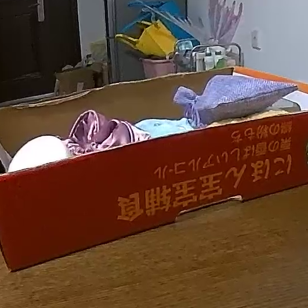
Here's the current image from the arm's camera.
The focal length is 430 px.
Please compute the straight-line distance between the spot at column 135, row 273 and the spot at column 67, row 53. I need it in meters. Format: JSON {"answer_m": 4.582}
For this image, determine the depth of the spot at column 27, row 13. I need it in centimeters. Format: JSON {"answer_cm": 434.7}
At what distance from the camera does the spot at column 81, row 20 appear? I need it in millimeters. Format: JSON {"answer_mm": 4501}
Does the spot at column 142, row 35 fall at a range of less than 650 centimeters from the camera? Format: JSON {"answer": true}
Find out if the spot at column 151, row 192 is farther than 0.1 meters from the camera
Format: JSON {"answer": true}
